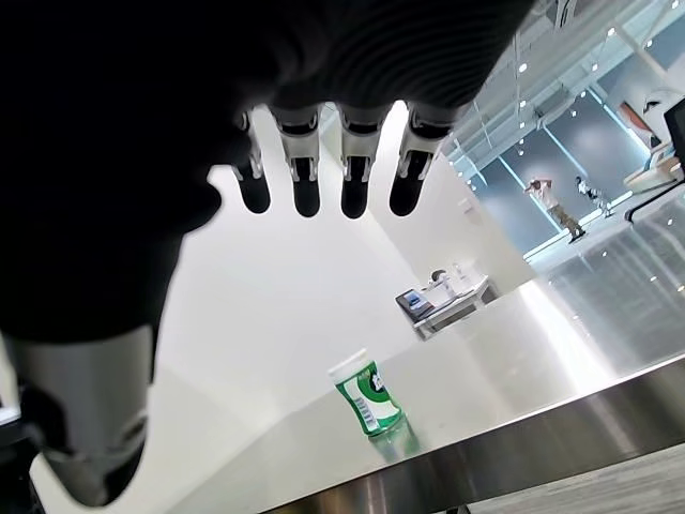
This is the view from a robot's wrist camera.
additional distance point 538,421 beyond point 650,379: 28 mm
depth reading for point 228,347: 977 mm
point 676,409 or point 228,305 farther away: point 228,305
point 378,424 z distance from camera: 365 mm
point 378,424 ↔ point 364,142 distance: 312 mm
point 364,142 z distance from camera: 147 mm
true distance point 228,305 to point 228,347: 142 mm
